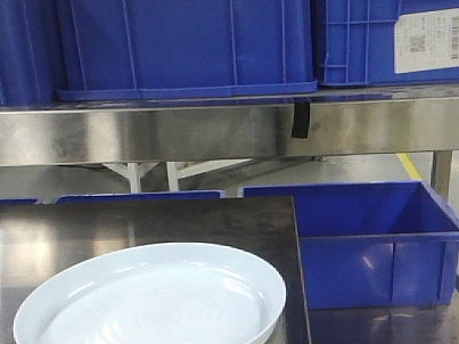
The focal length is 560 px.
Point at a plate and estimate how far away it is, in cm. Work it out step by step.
Pixel: (125, 322)
Opposite edges: (16, 342), (284, 297)
Apparent size = sqrt((284 - 16)**2 + (342 - 297)**2) = 272 px
Physical size ~ 17.4 cm
Depth = focal length * physical size / apparent size = 560 * 17.4 / 272 = 35.8 cm
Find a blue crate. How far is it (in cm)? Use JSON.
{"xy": [380, 242], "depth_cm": 108.7}
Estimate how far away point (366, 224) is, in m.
1.433
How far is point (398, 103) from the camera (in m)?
0.584
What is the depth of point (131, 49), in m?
0.740
